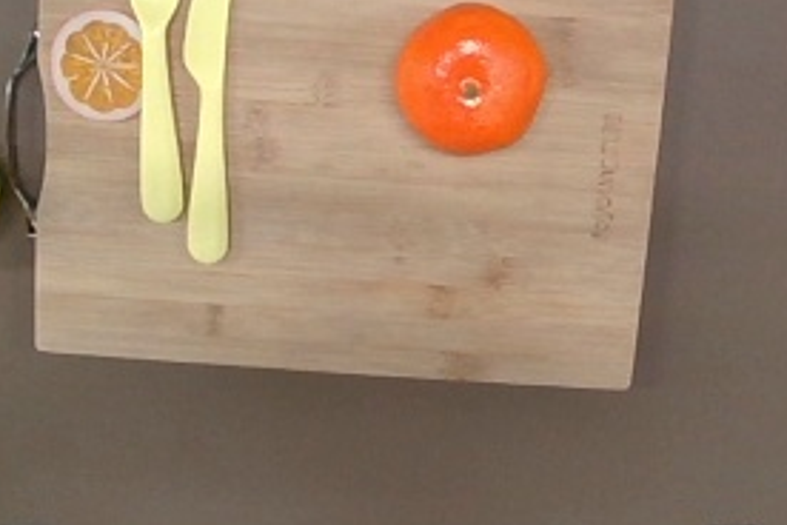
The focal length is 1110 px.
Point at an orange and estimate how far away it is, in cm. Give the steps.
Position in the image: (474, 64)
Edges: (436, 146), (502, 13)
Apparent span = √((502 − 436)² + (146 − 13)²) = 148 px
True span ≈ 7.2 cm
Distance from the camera = focal length × true span ÷ apparent span = 1110 × 7.2 ÷ 148 = 54.0 cm
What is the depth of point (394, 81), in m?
0.583
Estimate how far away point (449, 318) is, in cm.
60.8
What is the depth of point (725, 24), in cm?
59.7
